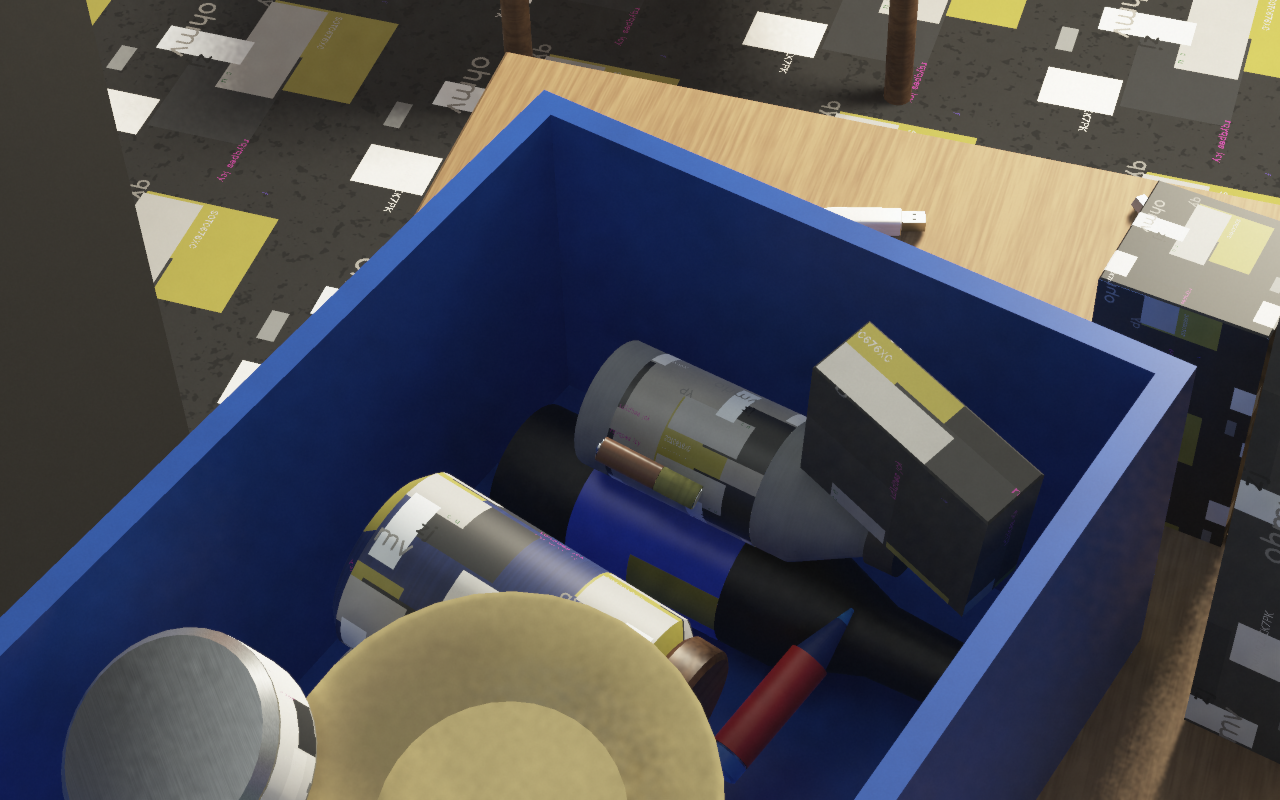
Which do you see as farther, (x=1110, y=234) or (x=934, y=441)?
(x=1110, y=234)

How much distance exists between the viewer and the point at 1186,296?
3.318 ft

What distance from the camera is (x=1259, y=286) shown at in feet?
3.33

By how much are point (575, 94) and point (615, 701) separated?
51.5 cm

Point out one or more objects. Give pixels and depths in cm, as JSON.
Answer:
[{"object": "marker", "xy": [777, 698], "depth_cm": 98.8}, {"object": "box", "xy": [917, 468], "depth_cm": 89.0}]

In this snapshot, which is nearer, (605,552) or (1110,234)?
(605,552)

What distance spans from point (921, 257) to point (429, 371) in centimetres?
21.3

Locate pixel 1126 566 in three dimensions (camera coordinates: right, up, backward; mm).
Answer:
(190, -65, -974)

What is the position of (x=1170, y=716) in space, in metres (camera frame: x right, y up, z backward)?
(0.220, -0.131, -1.035)

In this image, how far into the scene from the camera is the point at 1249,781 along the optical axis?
1012mm

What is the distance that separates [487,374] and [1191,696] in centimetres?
32.8

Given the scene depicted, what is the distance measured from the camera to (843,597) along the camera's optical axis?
3.319ft

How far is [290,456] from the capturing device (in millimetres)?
972

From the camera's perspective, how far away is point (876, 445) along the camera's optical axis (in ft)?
2.97

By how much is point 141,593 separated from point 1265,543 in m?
0.42

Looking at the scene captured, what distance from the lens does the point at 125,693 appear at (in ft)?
2.81

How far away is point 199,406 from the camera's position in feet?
7.41

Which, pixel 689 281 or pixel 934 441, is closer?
pixel 934 441
